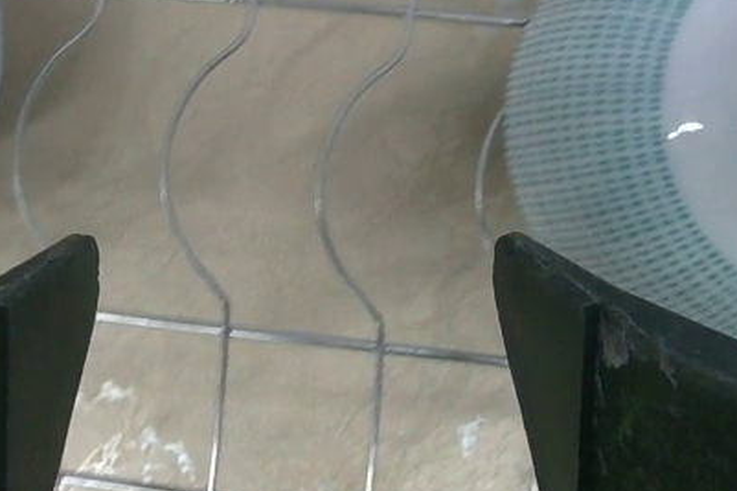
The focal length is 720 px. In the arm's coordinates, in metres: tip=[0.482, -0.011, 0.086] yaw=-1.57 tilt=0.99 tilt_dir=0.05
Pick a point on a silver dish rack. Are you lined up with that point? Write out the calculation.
Silver dish rack: at (252, 91)
Going straight down, the gripper lands at: (314, 247)
Gap right in the image ≈ -0.019 m
Gap up in the image ≈ 0.049 m
Image right, in the arm's axes = (cos(yaw), sin(yaw)) = (cos(-1.57), sin(-1.57)) = (0.001, -1.000)
Image up, in the arm's axes = (-sin(yaw), cos(yaw)) = (1.000, 0.001)
Move = gap right * image right + gap up * image up = -0.019 * (0.001, -1.000) + 0.049 * (1.000, 0.001) = (0.049, 0.019) m
New position = tip + move = (0.482, -0.011) + (0.049, 0.019) = (0.531, 0.008) m
Length of the move = sqrt(0.049^2 + 0.019^2) = 0.053 m
Lined up (within 0.02 m)? 0.053 >= 0.02, so no
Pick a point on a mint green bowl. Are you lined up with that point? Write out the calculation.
Mint green bowl: at (695, 148)
Going straight down, the gripper lands at: (314, 247)
Gap right in the image ≈ 0.074 m
Gap up in the image ≈ 0.018 m
Image right, in the arm's axes = (cos(yaw), sin(yaw)) = (cos(-1.57), sin(-1.57)) = (0.001, -1.000)
Image up, in the arm's axes = (-sin(yaw), cos(yaw)) = (1.000, 0.001)
Move = gap right * image right + gap up * image up = 0.074 * (0.001, -1.000) + 0.018 * (1.000, 0.001) = (0.018, -0.074) m
New position = tip + move = (0.482, -0.011) + (0.018, -0.074) = (0.500, -0.085) m
Length of the move = sqrt(0.018^2 + (-0.074)^2) = 0.076 m
Lined up (within 0.02 m)? 0.076 >= 0.02, so no
